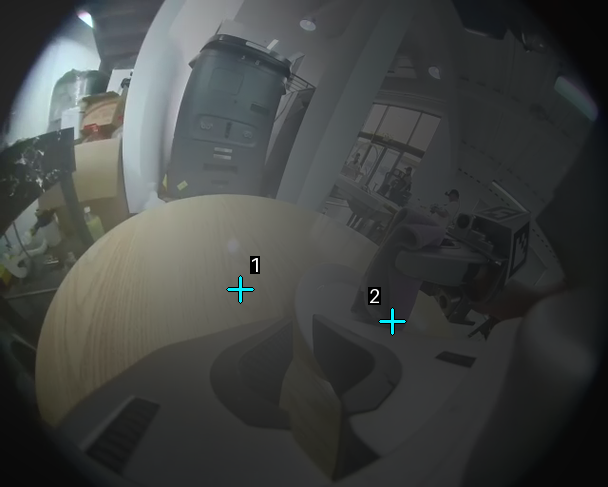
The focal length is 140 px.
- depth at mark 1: 0.135m
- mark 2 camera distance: 0.138m
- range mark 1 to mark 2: 0.172m
